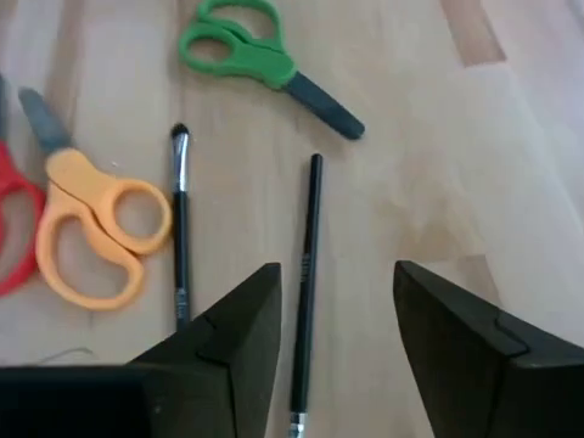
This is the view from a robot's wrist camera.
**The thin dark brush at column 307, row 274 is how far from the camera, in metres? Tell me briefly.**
Somewhere near 0.159 metres.

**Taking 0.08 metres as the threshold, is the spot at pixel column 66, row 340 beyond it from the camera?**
yes

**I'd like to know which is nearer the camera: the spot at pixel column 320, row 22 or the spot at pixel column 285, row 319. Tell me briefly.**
The spot at pixel column 285, row 319, by the look of it.

